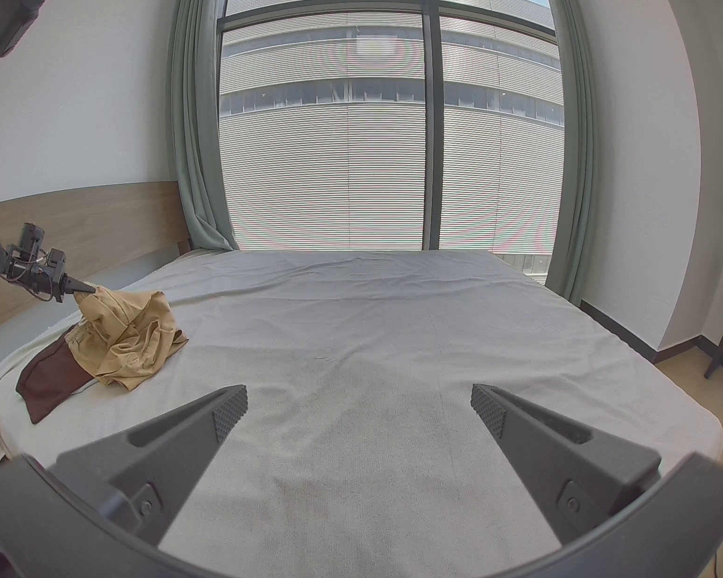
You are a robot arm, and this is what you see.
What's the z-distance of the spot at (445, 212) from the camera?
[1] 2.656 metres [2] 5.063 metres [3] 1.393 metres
3
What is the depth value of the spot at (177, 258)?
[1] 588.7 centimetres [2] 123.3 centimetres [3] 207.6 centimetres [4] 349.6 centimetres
2
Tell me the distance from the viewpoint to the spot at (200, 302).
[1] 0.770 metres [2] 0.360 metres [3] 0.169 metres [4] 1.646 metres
1
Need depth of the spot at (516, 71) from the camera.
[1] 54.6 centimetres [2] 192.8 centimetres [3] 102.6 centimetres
3
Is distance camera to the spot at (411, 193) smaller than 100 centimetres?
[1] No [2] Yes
1
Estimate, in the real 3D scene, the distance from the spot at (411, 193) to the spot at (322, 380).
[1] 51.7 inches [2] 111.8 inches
1
